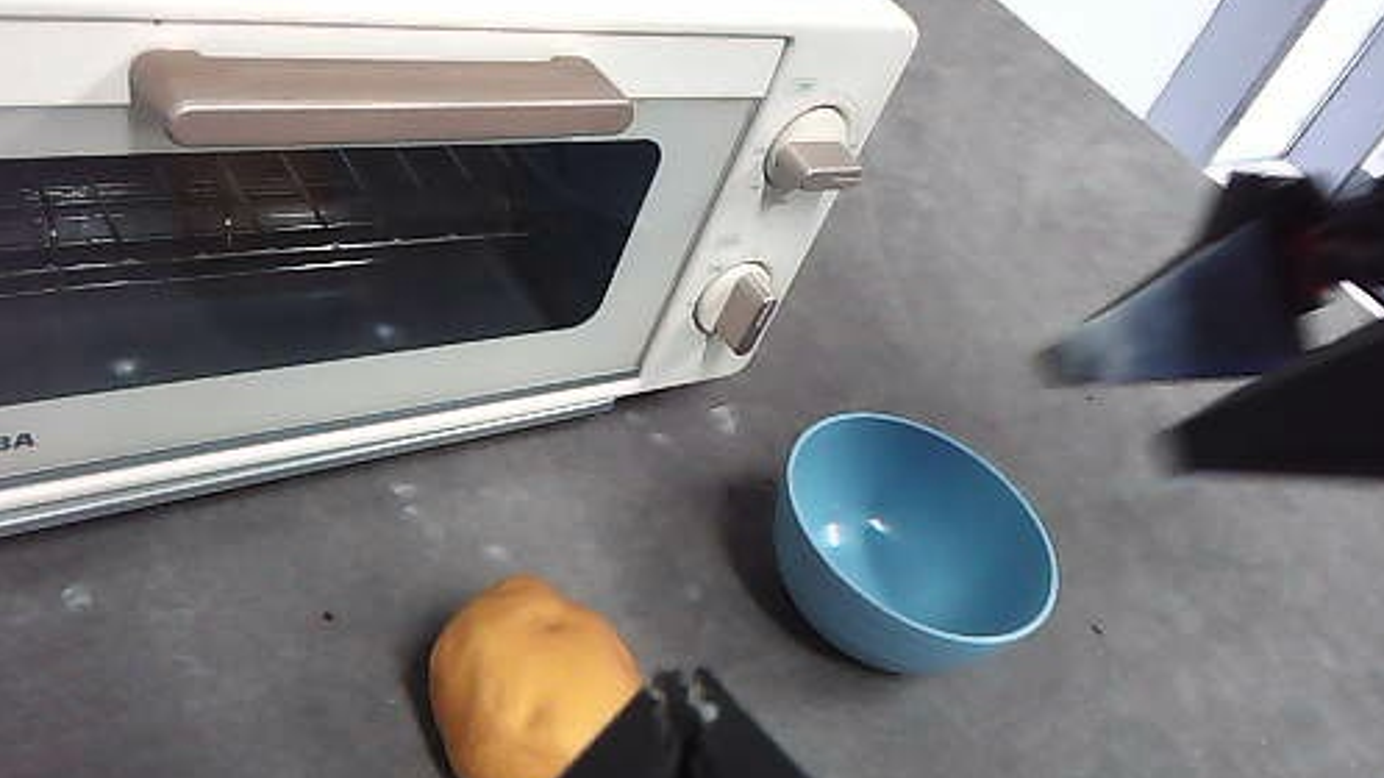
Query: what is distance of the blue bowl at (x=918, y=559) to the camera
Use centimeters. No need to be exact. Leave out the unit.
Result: 56
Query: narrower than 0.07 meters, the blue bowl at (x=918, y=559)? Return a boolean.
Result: false
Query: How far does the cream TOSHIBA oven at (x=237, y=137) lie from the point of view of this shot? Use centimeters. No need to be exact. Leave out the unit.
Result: 31
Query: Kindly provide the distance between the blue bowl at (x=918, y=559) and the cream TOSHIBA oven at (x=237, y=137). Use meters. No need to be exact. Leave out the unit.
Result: 0.35
